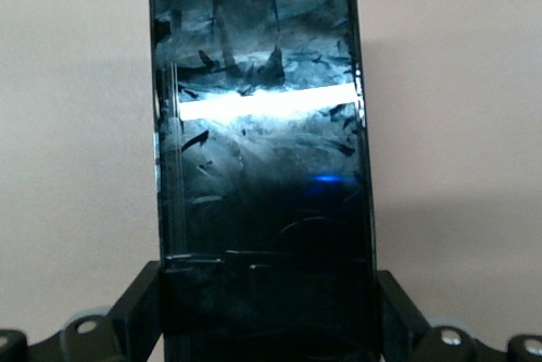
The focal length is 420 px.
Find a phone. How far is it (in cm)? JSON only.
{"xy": [264, 191], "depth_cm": 13.6}
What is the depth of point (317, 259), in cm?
13.4
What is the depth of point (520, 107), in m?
0.23
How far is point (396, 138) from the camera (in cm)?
23.3
